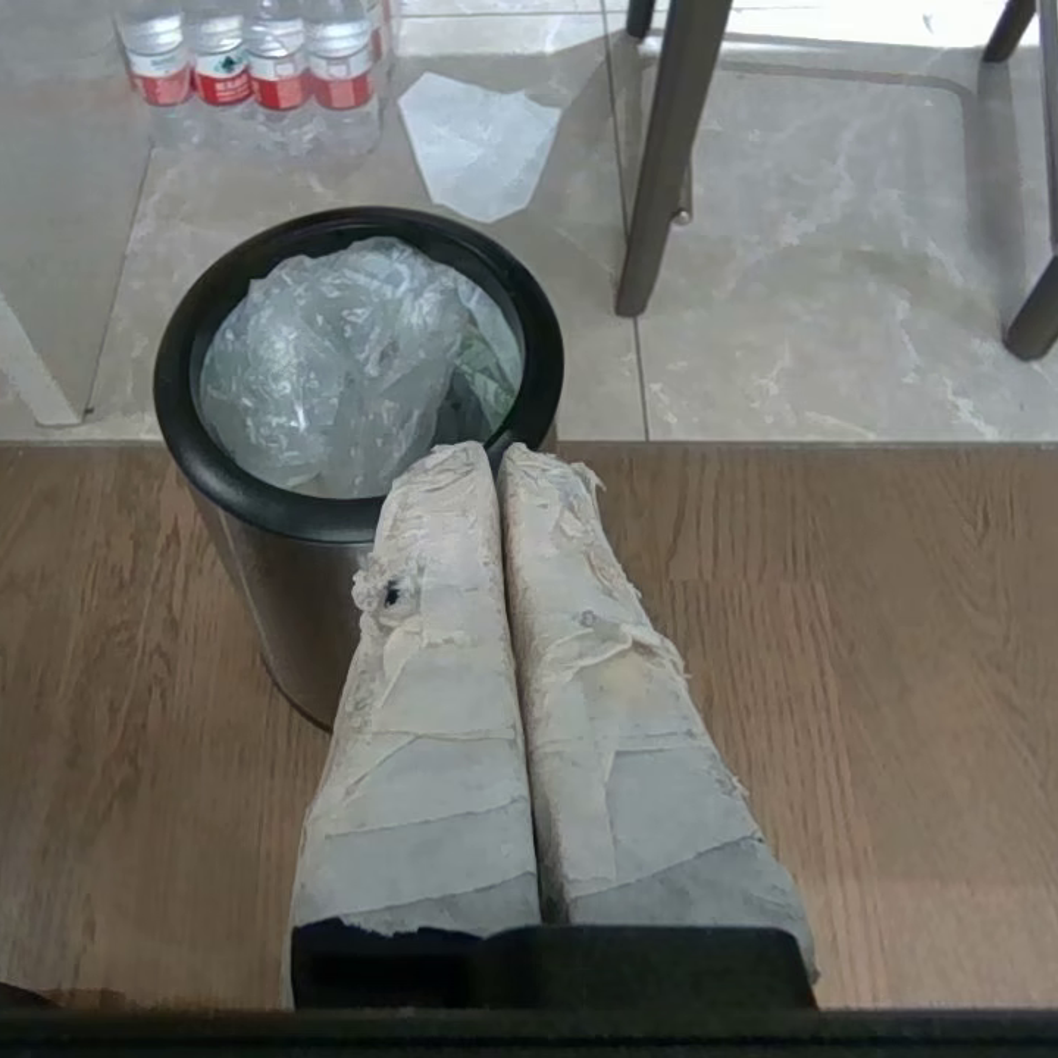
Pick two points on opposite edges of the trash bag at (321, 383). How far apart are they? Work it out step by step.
Physical size ≈ 17.1 cm
Endpoints: (215, 439), (488, 296)
Size in the image = √((488 - 215)² + (439 - 296)²) = 308 px
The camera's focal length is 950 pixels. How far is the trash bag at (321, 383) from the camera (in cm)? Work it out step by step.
Distance from the camera = focal length · physical size / size in the image = 950 · 17.1 / 308 = 52.7 cm
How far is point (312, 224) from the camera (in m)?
0.524
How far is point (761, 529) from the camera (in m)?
0.792
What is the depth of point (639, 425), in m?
0.849
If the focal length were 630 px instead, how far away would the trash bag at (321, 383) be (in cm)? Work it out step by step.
Distance from the camera = focal length · physical size / size in the image = 630 · 17.1 / 308 = 35.0 cm
